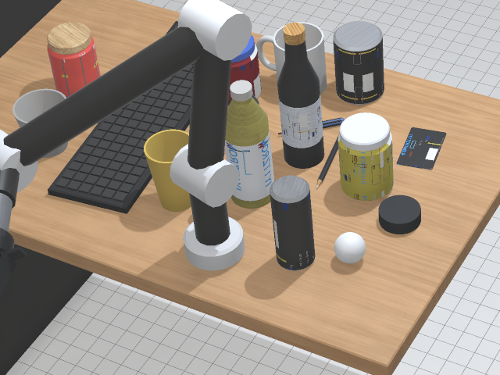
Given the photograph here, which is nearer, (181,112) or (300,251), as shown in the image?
(300,251)

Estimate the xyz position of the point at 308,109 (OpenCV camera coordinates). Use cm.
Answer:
(8.4, -11.0, 215.3)

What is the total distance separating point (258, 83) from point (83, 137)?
0.917 feet

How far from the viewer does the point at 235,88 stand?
2.061 meters

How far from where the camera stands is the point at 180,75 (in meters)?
2.388

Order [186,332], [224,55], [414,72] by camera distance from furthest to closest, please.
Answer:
[414,72] → [186,332] → [224,55]

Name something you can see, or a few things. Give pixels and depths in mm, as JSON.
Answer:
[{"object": "jar", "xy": [366, 156], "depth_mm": 2098}, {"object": "can", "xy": [292, 223], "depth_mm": 2005}]

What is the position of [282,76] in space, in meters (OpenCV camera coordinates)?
(0.046, -0.155, 2.136)

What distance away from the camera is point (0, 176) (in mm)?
1944

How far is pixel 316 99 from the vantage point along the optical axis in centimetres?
215.2

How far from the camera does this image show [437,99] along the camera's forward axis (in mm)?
2316

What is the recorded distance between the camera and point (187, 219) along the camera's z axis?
7.101 ft

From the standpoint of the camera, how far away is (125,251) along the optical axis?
2.128m

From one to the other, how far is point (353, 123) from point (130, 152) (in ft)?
1.158

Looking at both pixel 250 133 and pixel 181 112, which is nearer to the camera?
pixel 250 133

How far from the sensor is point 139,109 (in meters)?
2.332

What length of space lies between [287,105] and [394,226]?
0.756 ft

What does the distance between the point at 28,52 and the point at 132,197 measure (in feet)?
1.417
